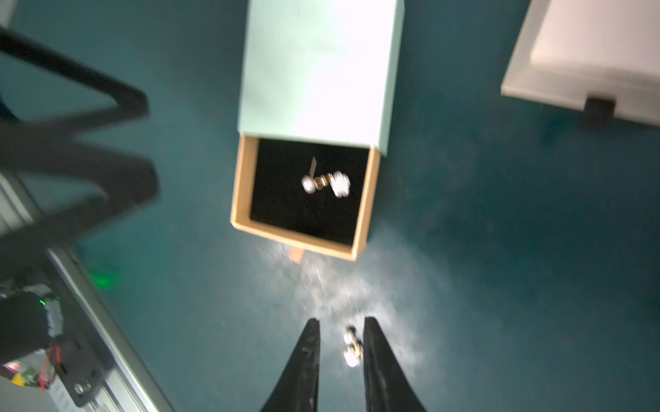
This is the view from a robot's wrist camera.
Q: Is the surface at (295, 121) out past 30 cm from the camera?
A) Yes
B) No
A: B
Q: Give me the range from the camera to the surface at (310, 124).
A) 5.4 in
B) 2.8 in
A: A
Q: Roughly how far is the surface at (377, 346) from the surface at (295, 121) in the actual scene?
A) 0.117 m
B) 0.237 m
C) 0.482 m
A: A
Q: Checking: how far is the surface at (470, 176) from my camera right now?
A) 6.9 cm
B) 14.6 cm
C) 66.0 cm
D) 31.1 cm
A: B
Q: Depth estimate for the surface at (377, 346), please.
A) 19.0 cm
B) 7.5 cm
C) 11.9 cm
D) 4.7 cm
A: B
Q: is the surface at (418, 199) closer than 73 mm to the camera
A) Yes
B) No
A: B
